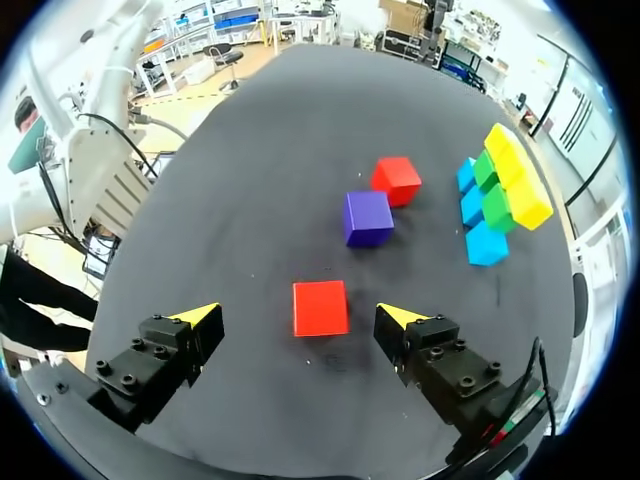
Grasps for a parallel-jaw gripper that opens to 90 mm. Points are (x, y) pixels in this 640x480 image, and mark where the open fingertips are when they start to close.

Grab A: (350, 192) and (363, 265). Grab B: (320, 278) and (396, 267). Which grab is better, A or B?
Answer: A

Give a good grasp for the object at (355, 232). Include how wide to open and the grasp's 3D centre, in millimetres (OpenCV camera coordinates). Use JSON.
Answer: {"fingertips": [[353, 190], [367, 267]], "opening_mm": 66, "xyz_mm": [41, -6, 156]}

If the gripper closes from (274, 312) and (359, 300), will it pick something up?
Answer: Yes

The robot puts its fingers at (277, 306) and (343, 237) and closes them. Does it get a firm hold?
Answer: No

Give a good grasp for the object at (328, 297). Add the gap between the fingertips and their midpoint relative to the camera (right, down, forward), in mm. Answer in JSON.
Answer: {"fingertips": [[279, 312], [356, 309]], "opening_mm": 50, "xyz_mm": [8, 51, 129]}

